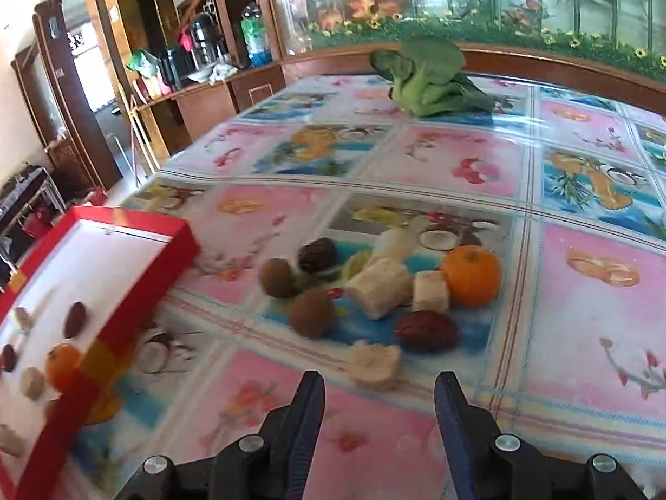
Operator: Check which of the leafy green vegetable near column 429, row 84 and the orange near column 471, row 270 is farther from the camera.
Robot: leafy green vegetable
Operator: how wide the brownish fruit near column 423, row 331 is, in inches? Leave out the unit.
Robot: 0.7
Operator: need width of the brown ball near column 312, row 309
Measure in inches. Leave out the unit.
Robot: 0.9
